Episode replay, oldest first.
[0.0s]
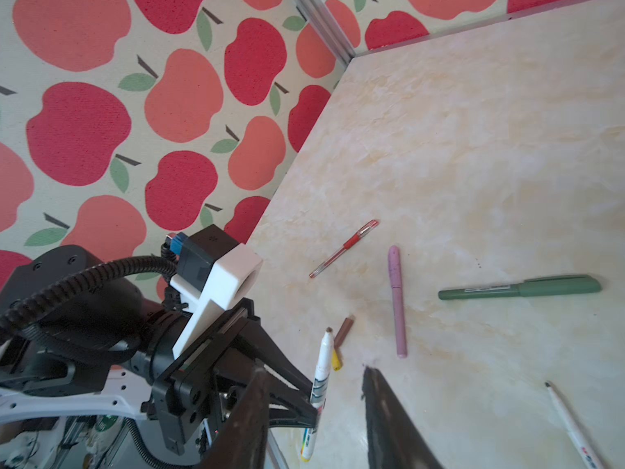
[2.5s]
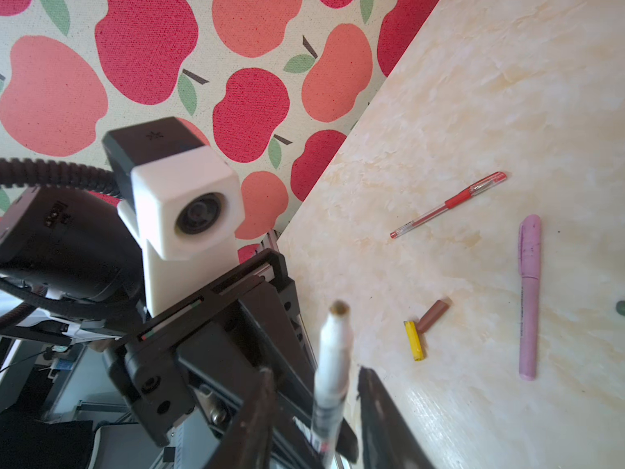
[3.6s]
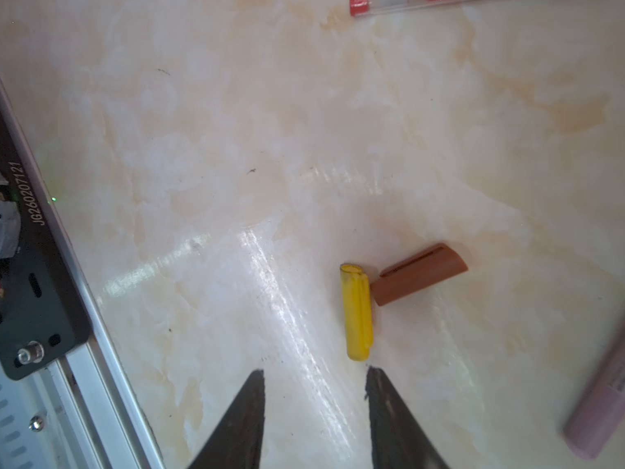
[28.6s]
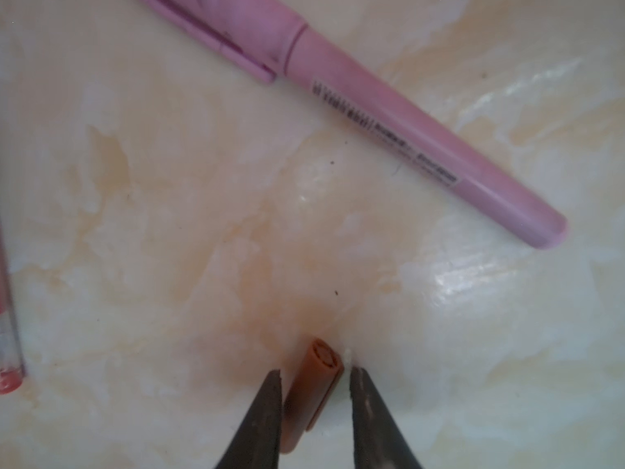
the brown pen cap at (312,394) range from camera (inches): 3.6
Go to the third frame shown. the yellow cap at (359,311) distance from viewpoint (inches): 5.1
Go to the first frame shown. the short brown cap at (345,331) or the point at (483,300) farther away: short brown cap at (345,331)
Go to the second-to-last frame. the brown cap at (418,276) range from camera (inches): 4.9
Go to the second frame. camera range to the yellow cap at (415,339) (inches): 12.1
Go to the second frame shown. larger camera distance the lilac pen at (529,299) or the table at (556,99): table
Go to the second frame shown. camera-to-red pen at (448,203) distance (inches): 13.4
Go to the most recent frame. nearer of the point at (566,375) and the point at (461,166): point at (461,166)
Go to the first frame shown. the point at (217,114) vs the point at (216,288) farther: point at (217,114)
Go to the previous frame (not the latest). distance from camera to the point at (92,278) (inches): 7.0
